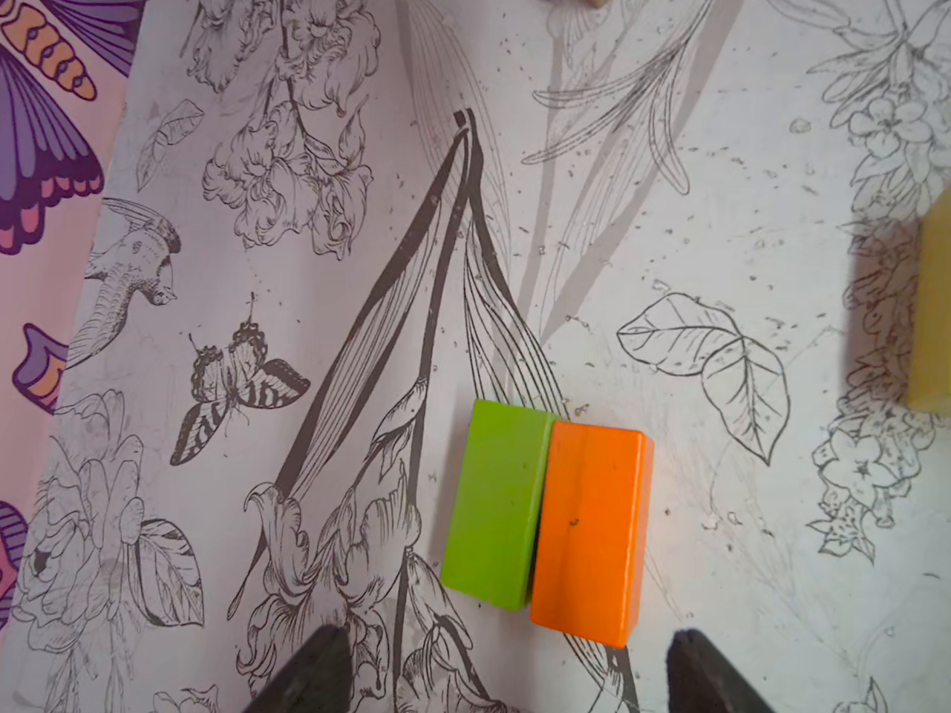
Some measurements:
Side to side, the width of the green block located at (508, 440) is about 3.0 cm.
